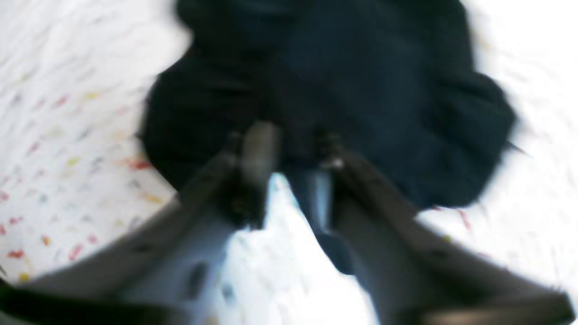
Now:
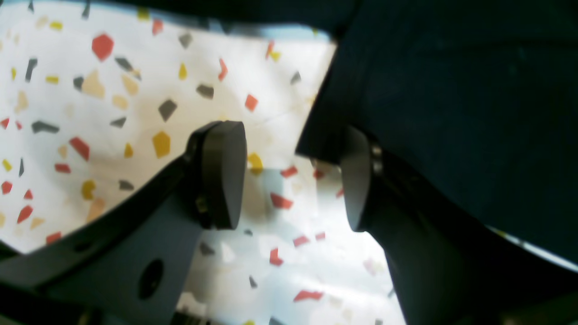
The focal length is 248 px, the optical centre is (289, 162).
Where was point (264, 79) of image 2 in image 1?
[271, 229]
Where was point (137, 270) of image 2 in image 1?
on the gripper
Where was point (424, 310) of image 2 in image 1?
on the gripper
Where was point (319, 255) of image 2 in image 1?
out of view
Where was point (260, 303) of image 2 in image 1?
out of view
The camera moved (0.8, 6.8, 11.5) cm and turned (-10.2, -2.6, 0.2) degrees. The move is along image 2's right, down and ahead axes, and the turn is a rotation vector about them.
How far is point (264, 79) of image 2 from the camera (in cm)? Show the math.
In image 1: (271, 229)
Lens distortion: small
Without the rotation = (271, 229) rotated by (10.2, 2.6, -0.2) degrees = (283, 183)
Shift in y = 183 - 79 = 104 px
Pixels from centre = 183 - 162 = 21 px
Depth = (focal length · move down - pixels from centre · move ahead) / shift = (248 · 6.8 - 21 · 11.5) / 104 = (1686.4 - 241.5) / 104 = 1444.9 / 104 = 13.9 cm
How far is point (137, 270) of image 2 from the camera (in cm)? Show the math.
In image 1: it moves with the camera, so can't triangulate
Depth by eye ≈ 6.0 cm
